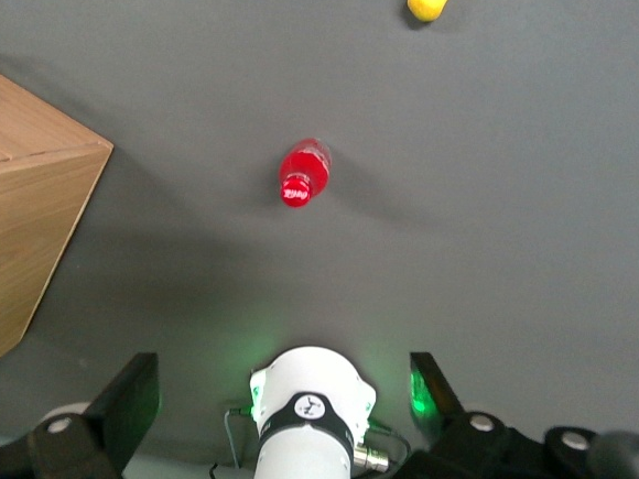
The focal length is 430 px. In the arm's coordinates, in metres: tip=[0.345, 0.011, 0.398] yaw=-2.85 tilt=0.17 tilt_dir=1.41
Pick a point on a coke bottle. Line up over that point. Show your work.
Coke bottle: pixel (303, 173)
Spot straight below the gripper: (318, 189)
Gap right in the picture ≈ -0.014 m
Gap up in the picture ≈ 0.019 m
Picture right, in the arm's axes = (cos(yaw), sin(yaw)) = (cos(-2.85), sin(-2.85)) = (-0.958, -0.287)
Picture up, in the arm's axes = (-sin(yaw), cos(yaw)) = (0.287, -0.958)
Move = gap right × picture right + gap up × picture up = -0.014 × (-0.958, -0.287) + 0.019 × (0.287, -0.958) = (0.019, -0.014) m
Goal = tip + move = (0.345, 0.011) + (0.019, -0.014) = (0.364, -0.003) m
Length of the move = √(0.019² + (-0.014)²) = 0.024 m
Lined up already (within 0.02 m)? 0.024 ≥ 0.02, so no
